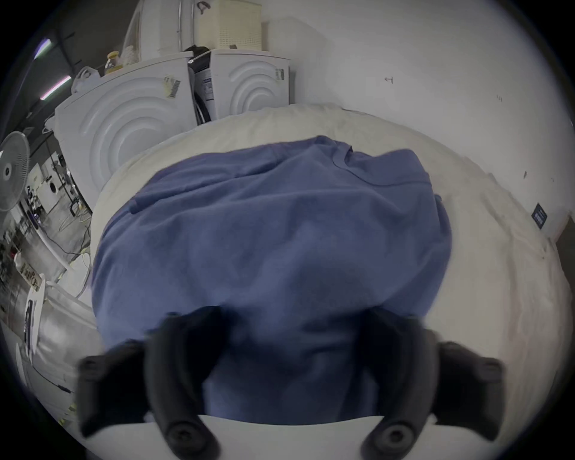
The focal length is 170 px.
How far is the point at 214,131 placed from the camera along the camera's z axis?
38.7 centimetres

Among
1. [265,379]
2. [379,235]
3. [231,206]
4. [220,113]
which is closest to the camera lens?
[265,379]

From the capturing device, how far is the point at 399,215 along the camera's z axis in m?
0.122

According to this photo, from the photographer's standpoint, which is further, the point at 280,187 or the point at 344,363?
the point at 280,187

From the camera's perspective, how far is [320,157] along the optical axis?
21.6 centimetres

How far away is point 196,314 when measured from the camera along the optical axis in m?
0.099

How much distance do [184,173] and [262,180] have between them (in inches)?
4.81

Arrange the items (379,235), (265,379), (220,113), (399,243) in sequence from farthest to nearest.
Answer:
(220,113) > (379,235) > (399,243) > (265,379)

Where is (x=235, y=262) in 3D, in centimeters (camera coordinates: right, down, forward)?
(-4.5, 2.8, 14.2)

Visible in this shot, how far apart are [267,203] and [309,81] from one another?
120.7 centimetres

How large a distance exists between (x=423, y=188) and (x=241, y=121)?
1.704 ft

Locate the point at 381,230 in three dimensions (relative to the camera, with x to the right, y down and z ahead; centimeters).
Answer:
(7.6, 0.0, 12.5)

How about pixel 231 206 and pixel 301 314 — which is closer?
pixel 301 314

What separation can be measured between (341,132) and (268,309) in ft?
1.273

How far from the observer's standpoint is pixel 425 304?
89mm

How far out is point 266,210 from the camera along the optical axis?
0.159 meters

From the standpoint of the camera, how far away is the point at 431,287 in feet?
0.309

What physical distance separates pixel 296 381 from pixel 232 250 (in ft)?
0.391

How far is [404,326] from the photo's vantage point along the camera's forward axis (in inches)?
3.04

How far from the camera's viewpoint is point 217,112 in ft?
2.001

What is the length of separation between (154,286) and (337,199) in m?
0.187

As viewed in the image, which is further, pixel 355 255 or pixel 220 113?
pixel 220 113

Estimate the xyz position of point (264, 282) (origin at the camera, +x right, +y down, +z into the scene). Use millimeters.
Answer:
(-18, 41, 129)
